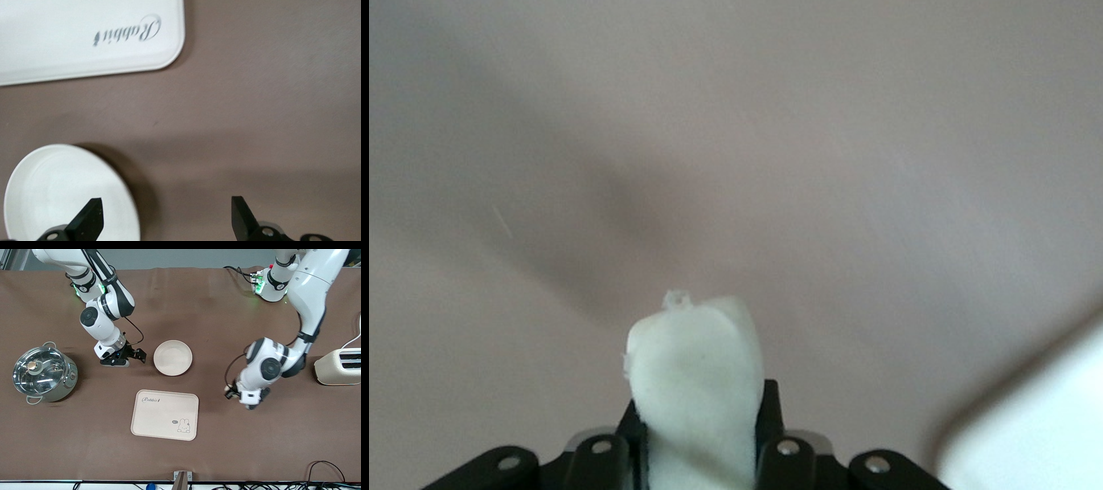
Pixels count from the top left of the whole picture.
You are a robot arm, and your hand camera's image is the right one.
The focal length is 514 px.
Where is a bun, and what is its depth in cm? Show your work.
Pixel: (695, 408)
Edge pixels: (640, 418), (756, 418)
Size in the image = 756 - 640 = 116 px
Real size ≈ 3.1 cm
Depth = focal length · real size / size in the image = 514 · 3.1 / 116 = 13.7 cm
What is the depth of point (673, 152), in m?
0.21
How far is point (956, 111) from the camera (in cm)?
21.1
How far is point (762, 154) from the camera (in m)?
0.21
